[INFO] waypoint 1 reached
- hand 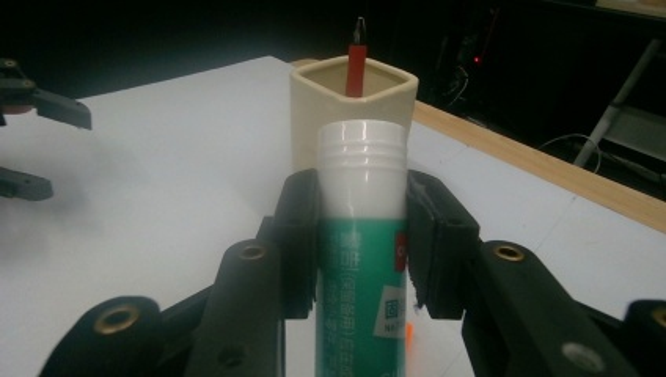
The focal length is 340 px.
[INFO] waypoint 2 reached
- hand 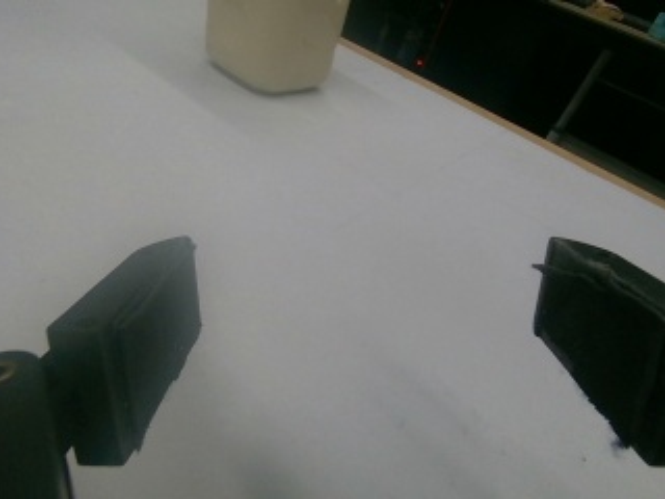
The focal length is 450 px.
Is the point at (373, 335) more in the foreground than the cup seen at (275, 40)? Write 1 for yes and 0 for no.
1
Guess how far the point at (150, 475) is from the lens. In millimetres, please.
119
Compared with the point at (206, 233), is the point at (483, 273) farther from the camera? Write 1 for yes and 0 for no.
1
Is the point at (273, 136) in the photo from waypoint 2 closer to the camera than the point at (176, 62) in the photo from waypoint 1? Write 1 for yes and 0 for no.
1
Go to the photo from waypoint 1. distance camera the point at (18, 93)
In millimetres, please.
257
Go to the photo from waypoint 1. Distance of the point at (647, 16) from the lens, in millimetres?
771
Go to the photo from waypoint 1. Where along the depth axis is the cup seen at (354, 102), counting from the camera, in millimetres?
228
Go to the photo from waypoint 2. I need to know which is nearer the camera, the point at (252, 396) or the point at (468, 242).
point at (252, 396)
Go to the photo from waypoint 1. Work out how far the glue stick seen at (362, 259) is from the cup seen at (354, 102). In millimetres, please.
164
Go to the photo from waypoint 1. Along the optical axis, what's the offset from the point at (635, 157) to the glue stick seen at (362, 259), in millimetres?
-1515
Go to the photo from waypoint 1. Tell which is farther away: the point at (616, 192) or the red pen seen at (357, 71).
point at (616, 192)
